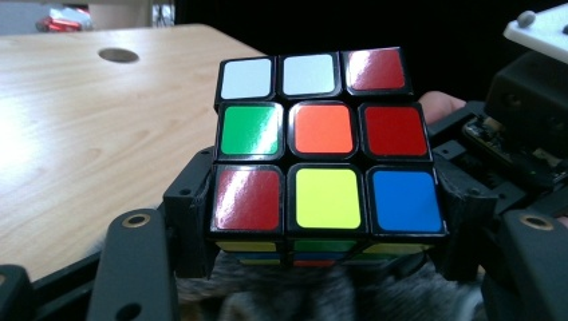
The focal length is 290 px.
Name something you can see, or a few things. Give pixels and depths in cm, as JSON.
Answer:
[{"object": "puzzle cube", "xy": [322, 146], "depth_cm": 8.7}]

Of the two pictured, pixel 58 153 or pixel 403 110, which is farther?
pixel 58 153

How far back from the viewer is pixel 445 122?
161 mm

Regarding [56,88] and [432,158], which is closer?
[432,158]

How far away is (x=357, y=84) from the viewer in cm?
9.2

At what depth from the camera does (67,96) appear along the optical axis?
0.30 meters

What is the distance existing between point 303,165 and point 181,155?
0.711 ft

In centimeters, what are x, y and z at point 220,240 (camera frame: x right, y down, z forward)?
(-1.7, 2.2, 8.0)

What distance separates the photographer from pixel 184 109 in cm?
33.9

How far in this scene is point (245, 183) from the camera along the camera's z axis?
84mm

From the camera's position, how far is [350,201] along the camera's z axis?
0.264ft

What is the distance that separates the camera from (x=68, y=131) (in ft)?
0.85

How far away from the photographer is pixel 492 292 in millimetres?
68

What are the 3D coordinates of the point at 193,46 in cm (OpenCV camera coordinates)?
(-15.5, -19.7, 49.8)

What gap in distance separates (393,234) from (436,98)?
0.14 metres

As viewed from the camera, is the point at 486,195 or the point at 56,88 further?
the point at 56,88

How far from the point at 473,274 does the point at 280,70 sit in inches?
3.31

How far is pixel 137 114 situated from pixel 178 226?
0.27m
